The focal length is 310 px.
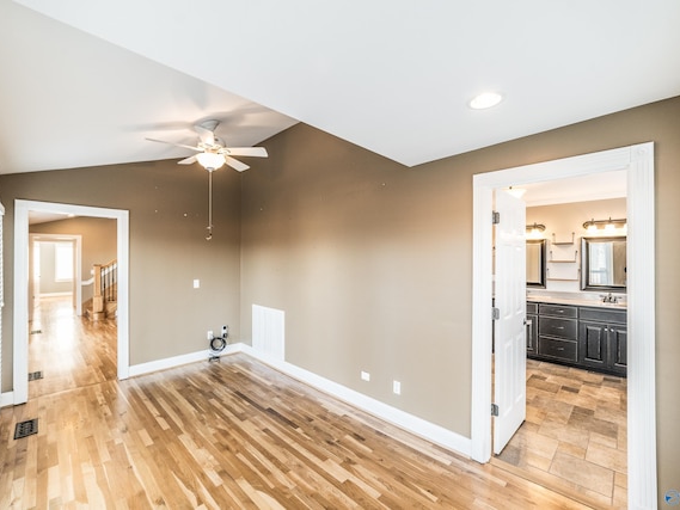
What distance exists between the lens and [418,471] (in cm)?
233

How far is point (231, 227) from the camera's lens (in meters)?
5.13

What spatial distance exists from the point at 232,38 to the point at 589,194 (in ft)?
18.0

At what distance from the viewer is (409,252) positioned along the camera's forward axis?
2901mm

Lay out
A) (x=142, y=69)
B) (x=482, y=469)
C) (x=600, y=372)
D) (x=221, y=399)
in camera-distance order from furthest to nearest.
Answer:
1. (x=600, y=372)
2. (x=221, y=399)
3. (x=482, y=469)
4. (x=142, y=69)

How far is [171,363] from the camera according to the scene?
176 inches

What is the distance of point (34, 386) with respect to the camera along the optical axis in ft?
12.3

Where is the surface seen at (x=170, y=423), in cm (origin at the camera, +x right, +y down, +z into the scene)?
(-162, 161, 297)

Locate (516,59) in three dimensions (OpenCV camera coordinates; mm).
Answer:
(746, -827, 1327)

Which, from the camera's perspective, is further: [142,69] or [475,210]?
[475,210]

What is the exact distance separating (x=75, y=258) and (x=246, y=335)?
21.9 ft

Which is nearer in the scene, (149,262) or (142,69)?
(142,69)

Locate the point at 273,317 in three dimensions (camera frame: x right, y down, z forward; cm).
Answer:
(-98, 91, 455)

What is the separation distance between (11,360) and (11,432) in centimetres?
90

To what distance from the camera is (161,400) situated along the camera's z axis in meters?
3.45

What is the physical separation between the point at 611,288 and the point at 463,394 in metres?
3.80

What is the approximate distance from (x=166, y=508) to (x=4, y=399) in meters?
2.77

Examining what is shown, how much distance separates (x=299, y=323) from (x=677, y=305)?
3451mm

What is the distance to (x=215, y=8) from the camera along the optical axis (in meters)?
1.06

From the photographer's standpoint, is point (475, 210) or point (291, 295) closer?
point (475, 210)

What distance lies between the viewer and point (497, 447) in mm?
2523

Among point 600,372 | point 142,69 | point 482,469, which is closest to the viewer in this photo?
point 142,69

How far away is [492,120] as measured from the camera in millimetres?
1926
